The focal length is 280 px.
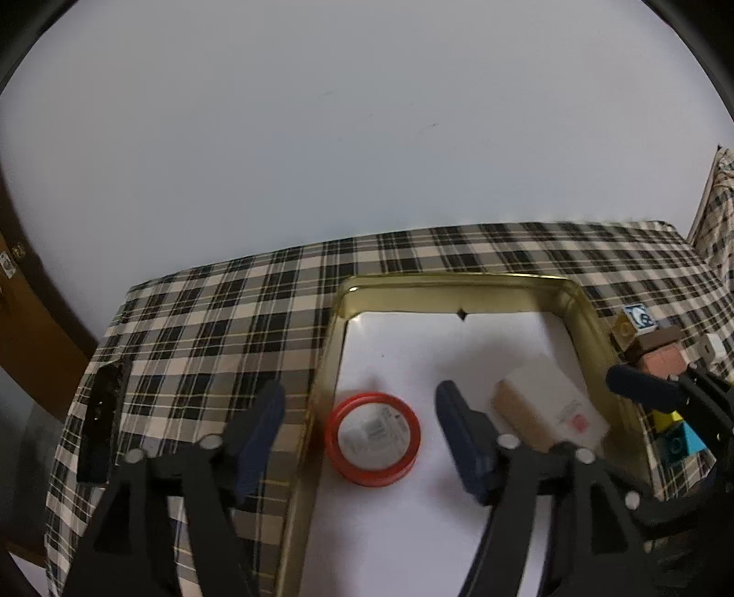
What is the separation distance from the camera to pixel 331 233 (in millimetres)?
374

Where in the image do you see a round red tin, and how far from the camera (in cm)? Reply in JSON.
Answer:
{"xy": [372, 437], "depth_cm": 14.4}

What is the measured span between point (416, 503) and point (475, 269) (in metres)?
0.242

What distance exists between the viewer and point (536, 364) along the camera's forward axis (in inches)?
6.27

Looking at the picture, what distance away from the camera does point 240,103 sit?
24.0 centimetres

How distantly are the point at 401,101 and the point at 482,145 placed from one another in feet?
0.371

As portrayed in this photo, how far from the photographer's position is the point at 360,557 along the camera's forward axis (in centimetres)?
11.1

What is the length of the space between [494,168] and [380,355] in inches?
11.12

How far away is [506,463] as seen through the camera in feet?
0.220

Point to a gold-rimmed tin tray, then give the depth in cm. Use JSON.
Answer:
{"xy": [463, 282], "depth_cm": 21.5}

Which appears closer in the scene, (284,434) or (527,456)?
(527,456)

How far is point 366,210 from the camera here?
353mm

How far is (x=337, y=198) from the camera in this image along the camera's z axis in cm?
33.8

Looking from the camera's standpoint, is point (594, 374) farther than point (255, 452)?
Yes

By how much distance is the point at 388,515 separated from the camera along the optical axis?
130 millimetres

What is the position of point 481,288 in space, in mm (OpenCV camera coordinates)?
(93, -9, 217)

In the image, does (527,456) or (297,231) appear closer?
(527,456)

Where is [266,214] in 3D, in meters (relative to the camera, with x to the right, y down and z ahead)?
(-0.131, -0.112, 0.343)

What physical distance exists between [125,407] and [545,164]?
1.952 feet

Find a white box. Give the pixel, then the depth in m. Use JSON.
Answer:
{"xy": [551, 406], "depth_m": 0.136}
